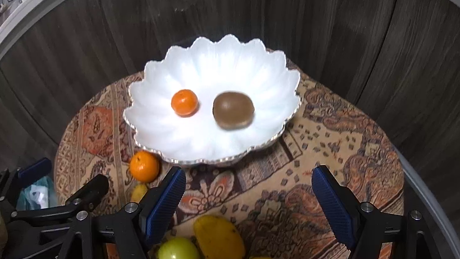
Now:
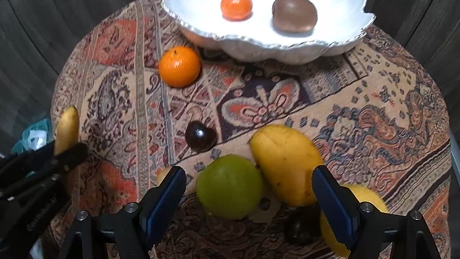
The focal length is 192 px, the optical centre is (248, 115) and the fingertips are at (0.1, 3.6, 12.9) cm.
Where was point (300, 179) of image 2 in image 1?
[219, 254]
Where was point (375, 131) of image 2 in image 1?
[301, 208]
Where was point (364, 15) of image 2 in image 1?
[294, 98]
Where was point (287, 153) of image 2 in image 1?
[211, 238]
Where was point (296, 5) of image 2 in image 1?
[231, 104]
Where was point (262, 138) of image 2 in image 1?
[198, 226]
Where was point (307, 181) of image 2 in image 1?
[225, 255]
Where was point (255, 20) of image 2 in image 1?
[201, 112]
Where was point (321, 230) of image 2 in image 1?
out of view
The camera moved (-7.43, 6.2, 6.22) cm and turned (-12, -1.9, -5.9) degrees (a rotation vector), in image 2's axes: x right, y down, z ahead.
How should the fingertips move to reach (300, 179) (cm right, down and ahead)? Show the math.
Match in image 1: (219, 254)
Lens distortion: too large to triangulate
Depth ~ 12.9 cm
Right of the camera ~ 3.7 cm
Down from the camera ~ 4.7 cm
From the fingertips = (right, down, depth) - fingertips = (3.7, 4.7, 12.9) - (0.1, 3.6, 12.9) = (3.6, 1.1, 0.0) cm
Between the fingers? maybe
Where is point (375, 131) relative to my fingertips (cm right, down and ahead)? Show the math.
Match in image 1: (301, 208)
Lens distortion: too large to triangulate
Depth ~ 18.0 cm
Right of the camera ~ 14.2 cm
Down from the camera ~ 1.8 cm
From the fingertips = (right, down, depth) - fingertips = (14.2, 1.8, 18.0) - (0.1, 3.6, 12.9) = (14.1, -1.8, 5.1) cm
Between the fingers? no
